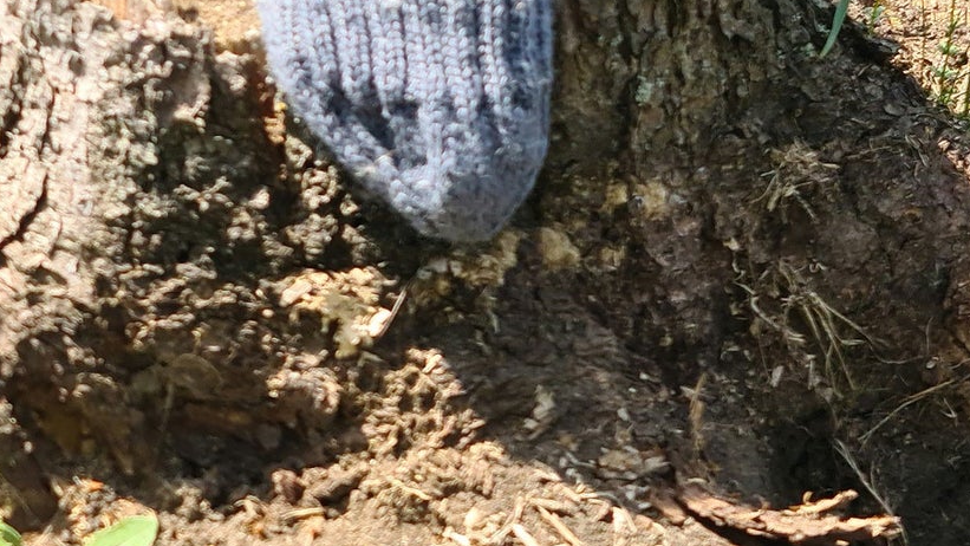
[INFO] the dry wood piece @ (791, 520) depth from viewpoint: 92.5 cm
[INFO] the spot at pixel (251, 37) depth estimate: 88.5 cm
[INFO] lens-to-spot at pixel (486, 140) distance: 87.8 cm
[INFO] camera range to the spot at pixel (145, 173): 88.0 cm
